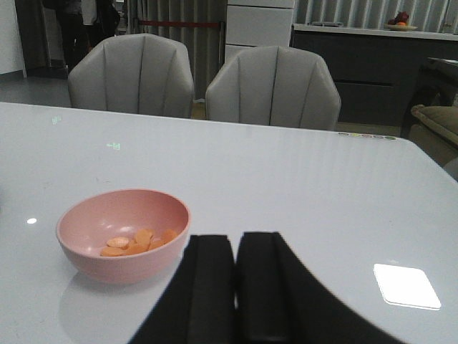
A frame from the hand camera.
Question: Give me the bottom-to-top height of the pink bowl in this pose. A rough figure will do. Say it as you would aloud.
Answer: six centimetres

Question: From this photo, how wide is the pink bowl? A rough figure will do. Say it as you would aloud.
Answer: twelve centimetres

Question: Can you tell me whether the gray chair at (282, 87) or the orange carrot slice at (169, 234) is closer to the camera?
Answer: the orange carrot slice

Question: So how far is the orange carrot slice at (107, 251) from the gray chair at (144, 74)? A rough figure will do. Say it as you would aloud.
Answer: one hundred eleven centimetres

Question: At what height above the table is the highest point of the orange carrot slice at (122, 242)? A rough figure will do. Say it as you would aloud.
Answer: two centimetres

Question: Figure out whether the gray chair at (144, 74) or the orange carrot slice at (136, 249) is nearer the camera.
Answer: the orange carrot slice

